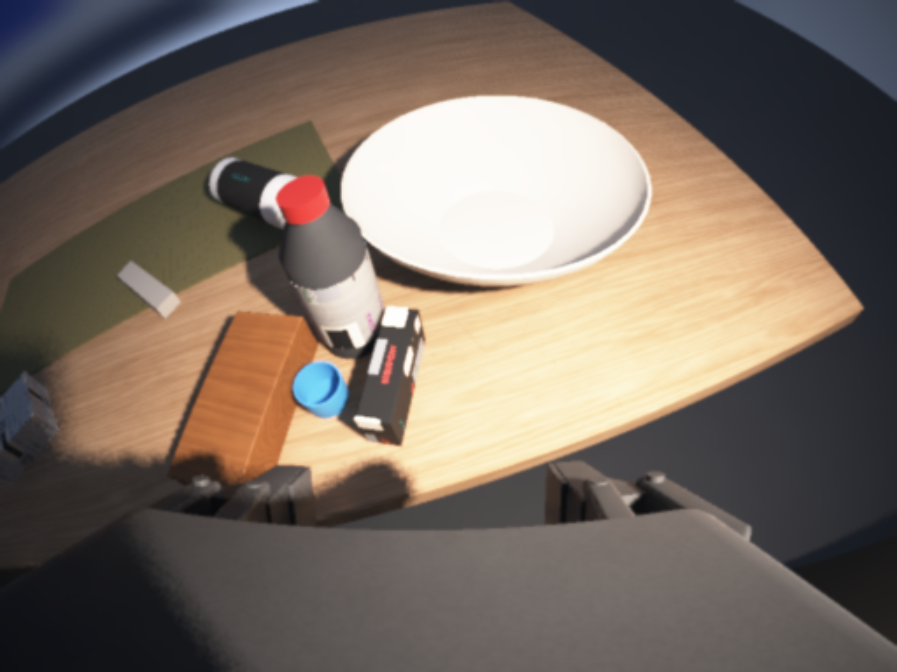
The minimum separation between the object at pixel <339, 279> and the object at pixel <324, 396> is 1.7 cm.
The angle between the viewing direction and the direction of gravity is 34°.
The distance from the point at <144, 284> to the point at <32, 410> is 17.5 cm.
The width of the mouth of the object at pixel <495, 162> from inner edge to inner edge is 25.0 cm.
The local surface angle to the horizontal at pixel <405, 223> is 38°.
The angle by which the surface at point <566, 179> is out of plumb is 52°.
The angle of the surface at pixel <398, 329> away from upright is 90°.
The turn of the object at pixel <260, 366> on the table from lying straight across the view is 80°.
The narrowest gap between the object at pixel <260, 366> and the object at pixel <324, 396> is 0.4 cm.
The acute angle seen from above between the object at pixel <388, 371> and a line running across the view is 81°.
